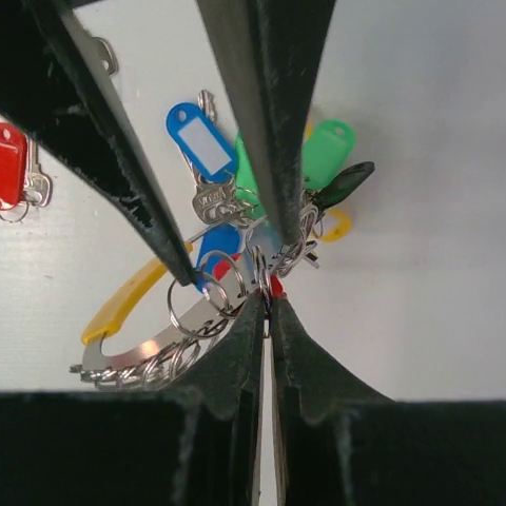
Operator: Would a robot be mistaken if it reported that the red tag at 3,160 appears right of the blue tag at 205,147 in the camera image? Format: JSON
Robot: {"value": "yes"}
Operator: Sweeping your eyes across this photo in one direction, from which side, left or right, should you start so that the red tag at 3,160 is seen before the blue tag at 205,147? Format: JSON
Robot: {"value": "left"}
